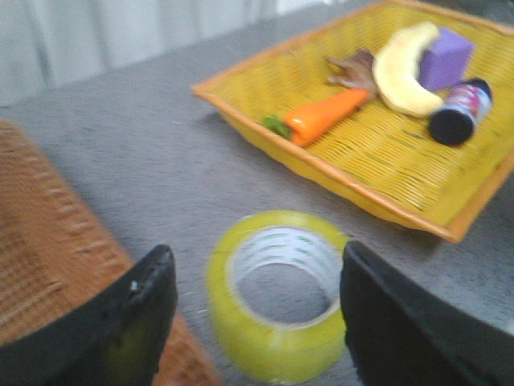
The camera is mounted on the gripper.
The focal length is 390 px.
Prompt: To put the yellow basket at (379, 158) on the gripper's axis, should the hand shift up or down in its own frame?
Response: down

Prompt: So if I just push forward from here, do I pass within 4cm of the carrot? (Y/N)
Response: N

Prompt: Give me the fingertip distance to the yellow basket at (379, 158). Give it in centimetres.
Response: 34.7cm

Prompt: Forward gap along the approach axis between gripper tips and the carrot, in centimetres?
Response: 31.2cm

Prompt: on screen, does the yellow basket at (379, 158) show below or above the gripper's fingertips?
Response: above

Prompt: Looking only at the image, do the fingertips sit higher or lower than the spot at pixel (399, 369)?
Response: higher

